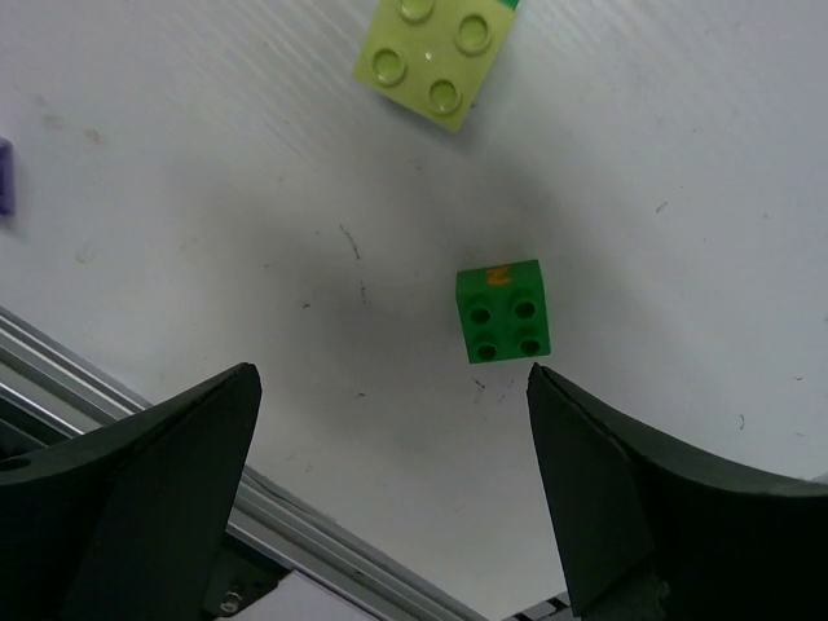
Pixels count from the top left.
Along the tool's pointing axis, how far past the tip is the dark green lego at [501, 300]? 0.038 m
Along the tool's pointing axis, how far past the tip is the pale yellow-green lego at [430, 51]? 0.051 m
Along the tool's pointing axis, how far past the tip is the purple lego at [7, 167]? 0.085 m
Does the direction the gripper faces take it within 0.04 m of the pale yellow-green lego at [430, 51]? no
Compute the lateral displacement of the dark green lego at [501, 300] from the center of the fingertips. 0.037 m right
Should the end effector go left or right so it's aligned with the purple lego at [7, 167]? left
